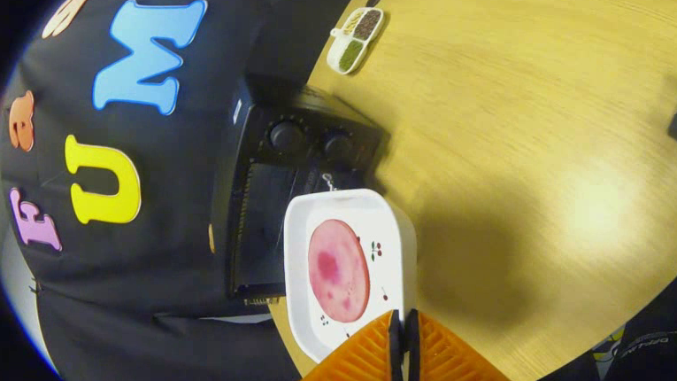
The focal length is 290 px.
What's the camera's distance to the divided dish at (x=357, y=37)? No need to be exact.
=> 43 centimetres
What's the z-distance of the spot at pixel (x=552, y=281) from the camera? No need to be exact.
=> 17 centimetres
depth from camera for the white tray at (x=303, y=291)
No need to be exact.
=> 25 centimetres
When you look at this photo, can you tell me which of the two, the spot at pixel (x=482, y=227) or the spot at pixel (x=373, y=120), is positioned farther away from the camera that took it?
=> The spot at pixel (x=373, y=120)
